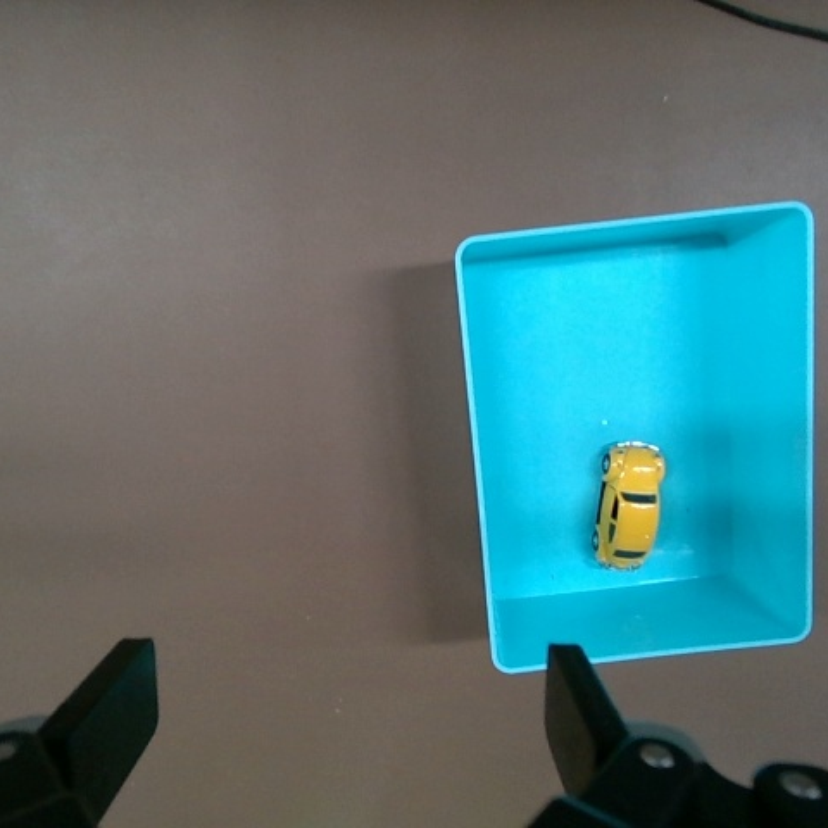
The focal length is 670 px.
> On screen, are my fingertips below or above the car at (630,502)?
below
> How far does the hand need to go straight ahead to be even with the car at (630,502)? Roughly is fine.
15 in
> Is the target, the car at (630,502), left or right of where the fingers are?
right
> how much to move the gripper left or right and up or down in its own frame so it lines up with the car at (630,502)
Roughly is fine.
right: 8 in / down: 2 in
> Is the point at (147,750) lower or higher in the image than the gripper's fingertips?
lower
